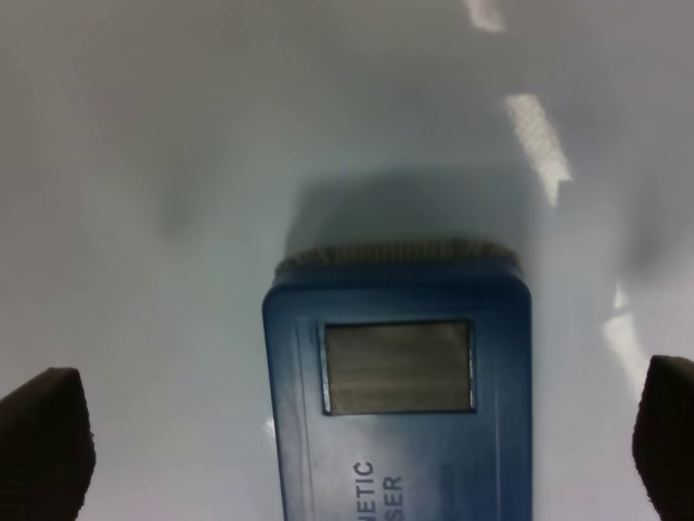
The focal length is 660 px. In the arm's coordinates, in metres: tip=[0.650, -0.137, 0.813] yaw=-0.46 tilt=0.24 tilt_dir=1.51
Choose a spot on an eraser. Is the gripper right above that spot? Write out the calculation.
Eraser: pixel (400, 380)
Where the gripper would land: (366, 383)
Gap right in the image ≈ 0.007 m
Gap up in the image ≈ 0.001 m
Image right, in the arm's axes = (cos(yaw), sin(yaw)) = (cos(-0.46), sin(-0.46)) = (0.896, -0.444)
Image up, in the arm's axes = (-sin(yaw), cos(yaw)) = (0.444, 0.896)
Move = gap right · image right + gap up · image up = 0.007 · (0.896, -0.444) + 0.001 · (0.444, 0.896) = (0.007, -0.002) m
Goal = tip + move = (0.650, -0.137) + (0.007, -0.002) = (0.657, -0.139) m
Distance to move = √(0.007² + (-0.002)²) = 0.007 m
Lined up (within 0.02 m)? 0.007 < 0.02, so yes
